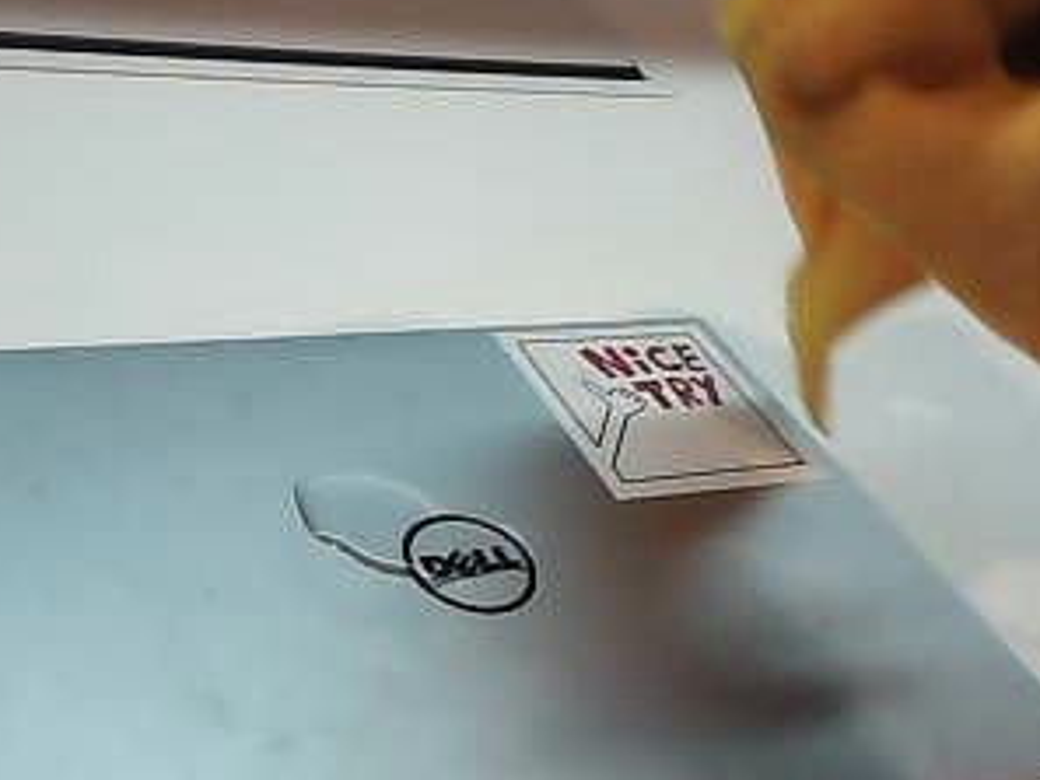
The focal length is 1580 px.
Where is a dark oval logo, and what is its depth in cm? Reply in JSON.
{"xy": [474, 564], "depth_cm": 45.3}
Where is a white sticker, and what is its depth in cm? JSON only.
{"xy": [646, 396], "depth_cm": 54.7}
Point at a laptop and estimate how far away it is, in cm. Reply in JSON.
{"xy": [334, 669], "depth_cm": 40.7}
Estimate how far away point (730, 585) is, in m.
0.478
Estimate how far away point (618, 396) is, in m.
0.543
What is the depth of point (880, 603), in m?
0.493
